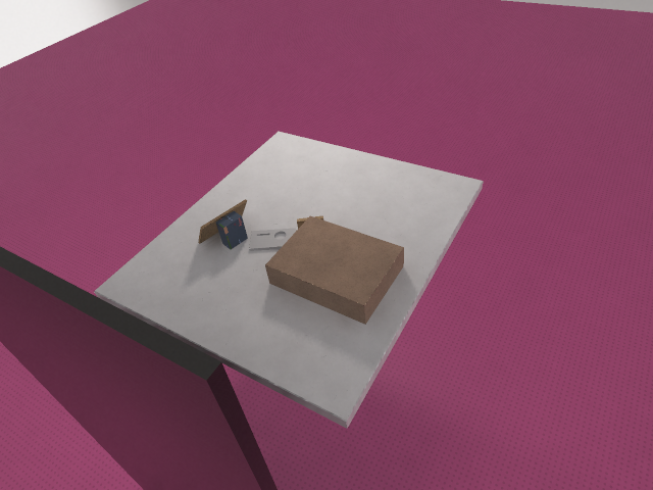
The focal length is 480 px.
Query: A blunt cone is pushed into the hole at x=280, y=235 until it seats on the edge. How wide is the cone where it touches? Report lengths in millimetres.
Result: Approximately 30 millimetres
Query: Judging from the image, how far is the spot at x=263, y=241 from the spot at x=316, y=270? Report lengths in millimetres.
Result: Approximately 218 millimetres
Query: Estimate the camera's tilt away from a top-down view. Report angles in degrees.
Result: Approximately 46 deg
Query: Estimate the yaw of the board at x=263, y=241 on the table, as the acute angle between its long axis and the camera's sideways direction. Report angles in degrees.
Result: Approximately 0 deg
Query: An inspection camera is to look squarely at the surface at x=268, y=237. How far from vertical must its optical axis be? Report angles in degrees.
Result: Approximately 1 deg
